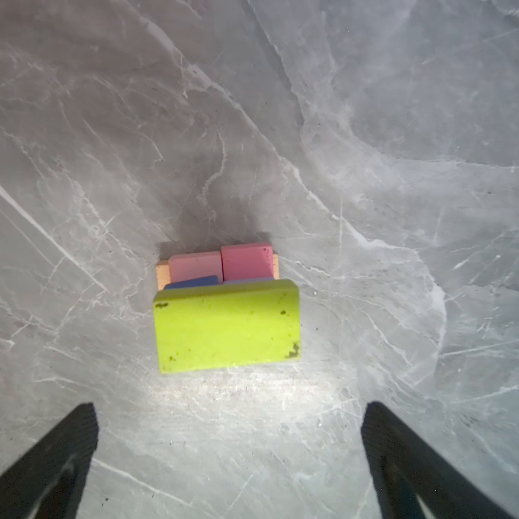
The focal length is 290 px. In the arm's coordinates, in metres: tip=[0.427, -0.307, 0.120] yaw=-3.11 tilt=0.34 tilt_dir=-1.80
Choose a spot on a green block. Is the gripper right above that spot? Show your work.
Green block: pixel (226, 326)
Where the gripper would land: (222, 373)
Error right in the image ≈ 0.002 m
Error up in the image ≈ 0.020 m
Image right, in the arm's axes = (cos(yaw), sin(yaw)) = (cos(-3.11), sin(-3.11)) = (-1.000, -0.032)
Image up, in the arm's axes = (-sin(yaw), cos(yaw)) = (0.032, -1.000)
Move = error right × image right + error up × image up = 0.002 × (-1.000, -0.032) + 0.020 × (0.032, -1.000) = (-0.001, -0.020) m
Goal = tip + move = (0.427, -0.307) + (-0.001, -0.020) = (0.426, -0.327) m
Distance to move = √((-0.001)² + (-0.020)²) = 0.02002 m
Lined up (within 0.02 m)? 0.02002 ≥ 0.02, so no
